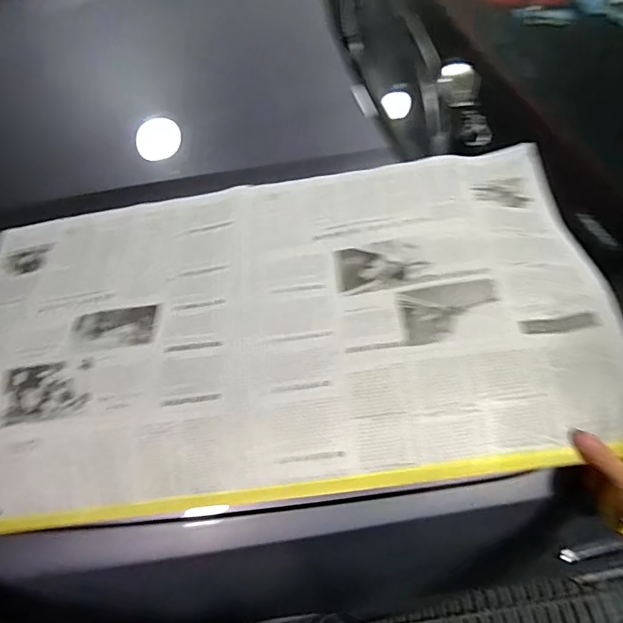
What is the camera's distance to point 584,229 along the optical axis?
57.9cm

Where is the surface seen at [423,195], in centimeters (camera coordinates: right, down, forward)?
(14.4, -14.7, 62.2)

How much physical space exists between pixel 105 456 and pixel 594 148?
75.6 centimetres

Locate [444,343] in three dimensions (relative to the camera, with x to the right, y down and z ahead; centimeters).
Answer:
(13.8, 3.4, 48.7)

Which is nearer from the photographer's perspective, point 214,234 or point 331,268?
point 331,268

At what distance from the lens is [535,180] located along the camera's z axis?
623 millimetres

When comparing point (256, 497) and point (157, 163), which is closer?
point (256, 497)

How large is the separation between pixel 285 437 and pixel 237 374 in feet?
0.282

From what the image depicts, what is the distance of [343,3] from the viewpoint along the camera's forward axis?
3.370 feet

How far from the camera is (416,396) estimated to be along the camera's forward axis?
1.525 ft

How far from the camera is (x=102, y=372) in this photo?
524mm

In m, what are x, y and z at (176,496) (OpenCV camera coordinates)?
(-0.139, 0.191, 0.479)

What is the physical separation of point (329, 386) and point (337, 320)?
0.258ft

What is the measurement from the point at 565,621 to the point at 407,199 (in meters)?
1.267

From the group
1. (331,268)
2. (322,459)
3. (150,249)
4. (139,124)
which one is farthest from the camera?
(139,124)

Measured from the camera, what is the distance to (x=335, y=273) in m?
0.569

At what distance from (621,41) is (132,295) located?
72.1cm

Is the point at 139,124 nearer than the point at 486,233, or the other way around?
the point at 486,233

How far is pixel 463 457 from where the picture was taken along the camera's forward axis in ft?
1.467

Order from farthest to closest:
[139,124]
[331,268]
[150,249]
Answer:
[139,124] → [150,249] → [331,268]

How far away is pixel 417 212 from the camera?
601 millimetres

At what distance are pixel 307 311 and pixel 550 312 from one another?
10.17 inches

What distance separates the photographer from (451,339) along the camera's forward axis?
0.488 meters
